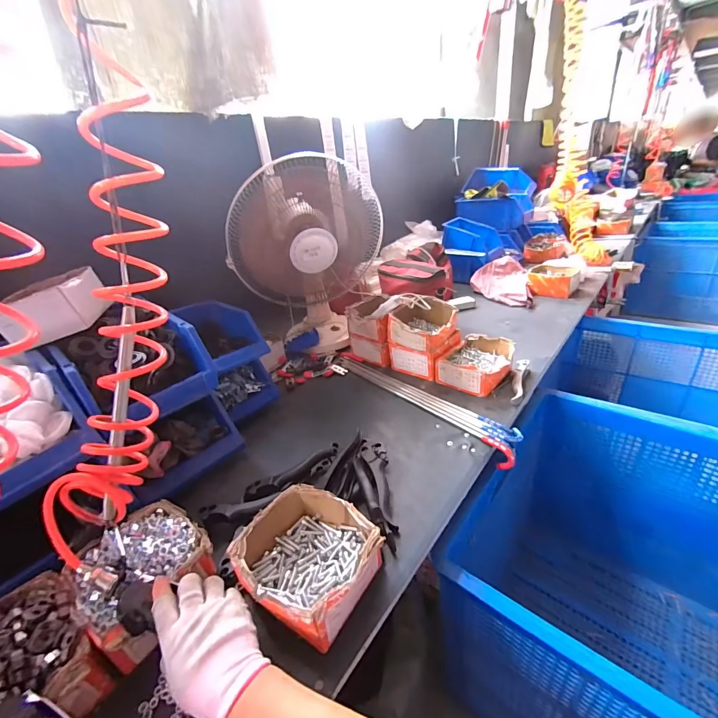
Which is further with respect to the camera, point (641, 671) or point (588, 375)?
point (588, 375)

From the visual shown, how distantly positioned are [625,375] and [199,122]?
1589 mm

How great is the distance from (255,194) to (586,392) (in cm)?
139.1

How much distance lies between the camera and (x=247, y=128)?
3.448 ft

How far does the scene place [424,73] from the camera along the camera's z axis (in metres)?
1.907

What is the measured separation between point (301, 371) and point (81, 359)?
50.3 centimetres

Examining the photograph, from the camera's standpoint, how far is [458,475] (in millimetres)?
615

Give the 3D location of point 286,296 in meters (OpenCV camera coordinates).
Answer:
(-0.229, -0.196, 1.125)

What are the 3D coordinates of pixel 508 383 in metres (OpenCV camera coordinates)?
(0.346, 0.058, 0.824)

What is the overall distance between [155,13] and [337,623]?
4.192ft

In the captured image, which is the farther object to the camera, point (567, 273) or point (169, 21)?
point (567, 273)

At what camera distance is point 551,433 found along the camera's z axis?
944mm

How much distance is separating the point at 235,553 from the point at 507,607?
0.389 meters

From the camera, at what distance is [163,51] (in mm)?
861

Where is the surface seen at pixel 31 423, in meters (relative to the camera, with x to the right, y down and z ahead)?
(-0.460, 0.091, 0.501)

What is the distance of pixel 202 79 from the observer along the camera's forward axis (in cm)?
89.1

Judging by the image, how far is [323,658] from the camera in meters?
0.414

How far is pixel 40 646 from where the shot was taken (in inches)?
15.27

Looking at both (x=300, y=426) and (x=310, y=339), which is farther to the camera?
(x=310, y=339)

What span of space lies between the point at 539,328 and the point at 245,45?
108.7 cm

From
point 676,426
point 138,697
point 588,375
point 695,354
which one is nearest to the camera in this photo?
point 138,697

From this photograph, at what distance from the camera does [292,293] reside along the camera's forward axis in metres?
1.124

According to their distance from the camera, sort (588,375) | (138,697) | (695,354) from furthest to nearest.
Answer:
(588,375) > (695,354) > (138,697)
